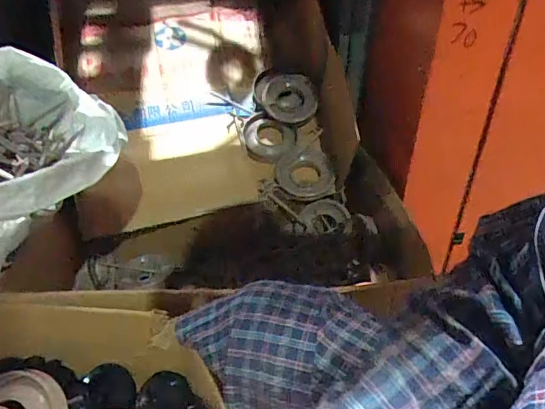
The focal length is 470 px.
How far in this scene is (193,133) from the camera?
3.608 ft

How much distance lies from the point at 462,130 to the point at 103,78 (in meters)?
0.91

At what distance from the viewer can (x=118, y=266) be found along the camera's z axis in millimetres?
1032

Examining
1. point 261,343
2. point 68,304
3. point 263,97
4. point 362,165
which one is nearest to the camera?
point 261,343

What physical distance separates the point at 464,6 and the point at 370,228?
424mm

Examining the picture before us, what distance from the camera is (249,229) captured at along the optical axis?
1.04 m

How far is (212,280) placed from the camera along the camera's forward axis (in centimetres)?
111.4

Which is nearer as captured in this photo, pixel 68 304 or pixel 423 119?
pixel 68 304

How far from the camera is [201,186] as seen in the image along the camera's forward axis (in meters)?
1.06

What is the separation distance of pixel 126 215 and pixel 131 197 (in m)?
0.04

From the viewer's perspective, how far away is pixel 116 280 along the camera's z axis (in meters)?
1.04

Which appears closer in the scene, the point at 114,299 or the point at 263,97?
the point at 114,299

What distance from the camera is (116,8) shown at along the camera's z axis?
1084 millimetres

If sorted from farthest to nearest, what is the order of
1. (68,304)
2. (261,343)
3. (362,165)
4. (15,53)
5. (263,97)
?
(263,97) > (362,165) > (15,53) > (68,304) > (261,343)

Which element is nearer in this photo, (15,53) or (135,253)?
(15,53)

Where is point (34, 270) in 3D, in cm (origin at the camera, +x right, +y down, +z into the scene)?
(-48.4, 13.3, 97.3)

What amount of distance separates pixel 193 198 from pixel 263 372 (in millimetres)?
676

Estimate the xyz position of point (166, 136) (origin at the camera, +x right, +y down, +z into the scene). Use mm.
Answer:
(-244, -156, 1091)

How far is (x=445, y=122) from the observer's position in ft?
2.65

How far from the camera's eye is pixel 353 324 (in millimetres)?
453

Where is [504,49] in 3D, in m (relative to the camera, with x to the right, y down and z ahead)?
(0.355, -0.237, 0.721)

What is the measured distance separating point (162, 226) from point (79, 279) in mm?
215

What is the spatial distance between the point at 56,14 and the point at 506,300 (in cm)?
106.8
